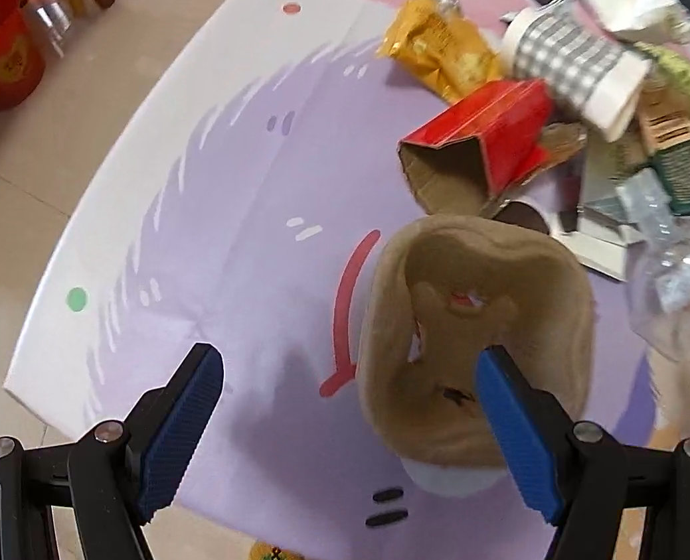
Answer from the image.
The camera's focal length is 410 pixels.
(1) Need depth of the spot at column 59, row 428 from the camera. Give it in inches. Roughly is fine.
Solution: 6 inches
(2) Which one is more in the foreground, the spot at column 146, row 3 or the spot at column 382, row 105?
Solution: the spot at column 382, row 105
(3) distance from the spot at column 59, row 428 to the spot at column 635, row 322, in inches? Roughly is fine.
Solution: 13 inches
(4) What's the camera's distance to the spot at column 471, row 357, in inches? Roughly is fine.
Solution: 8 inches
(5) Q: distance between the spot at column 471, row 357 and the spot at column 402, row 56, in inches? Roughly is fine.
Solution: 6 inches
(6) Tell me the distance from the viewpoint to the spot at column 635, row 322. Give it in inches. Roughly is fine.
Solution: 8 inches
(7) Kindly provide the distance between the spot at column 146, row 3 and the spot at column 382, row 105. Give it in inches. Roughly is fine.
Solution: 52 inches
